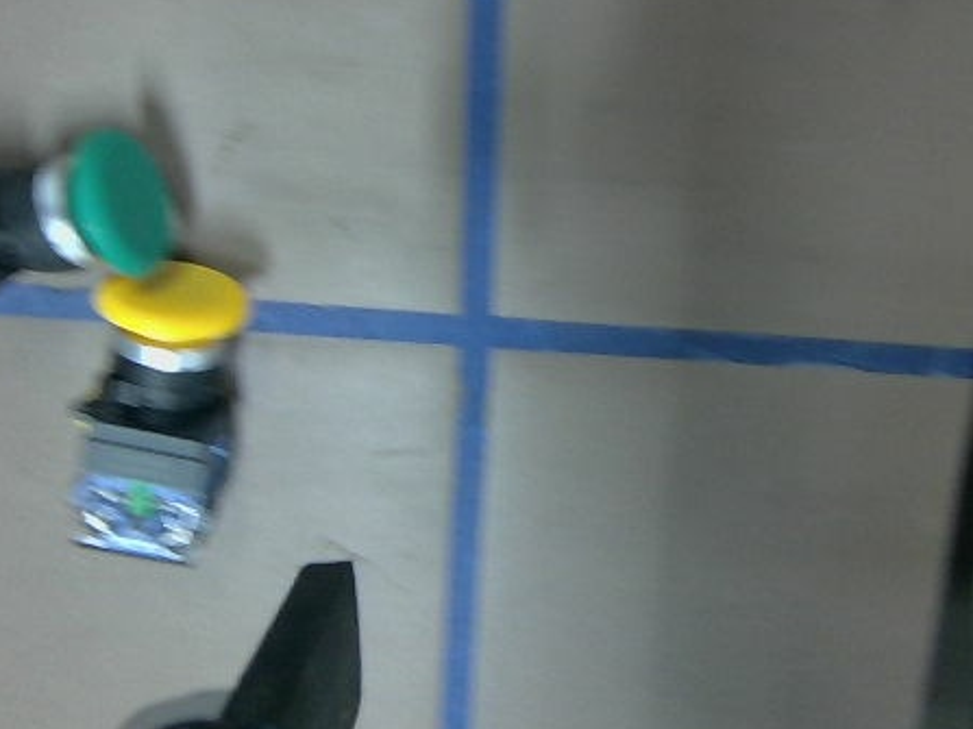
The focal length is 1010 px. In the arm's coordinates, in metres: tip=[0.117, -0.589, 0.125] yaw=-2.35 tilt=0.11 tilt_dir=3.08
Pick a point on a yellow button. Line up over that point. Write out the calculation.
Yellow button: pixel (188, 305)
Going straight down, the gripper lands at: (591, 328)
Error right in the image ≈ -0.110 m
Error up in the image ≈ 0.013 m
Image right, in the arm's axes = (cos(yaw), sin(yaw)) = (cos(-2.35), sin(-2.35)) = (-0.703, -0.711)
Image up, in the arm's axes = (-sin(yaw), cos(yaw)) = (0.711, -0.703)
Move = error right * image right + error up * image up = -0.110 * (-0.703, -0.711) + 0.013 * (0.711, -0.703) = (0.087, 0.069) m
New position = tip + move = (0.117, -0.589) + (0.087, 0.069) = (0.204, -0.520) m
Distance to move = sqrt(0.087^2 + 0.069^2) = 0.111 m
Lined up already (within 0.02 m)? 0.111 >= 0.02, so no
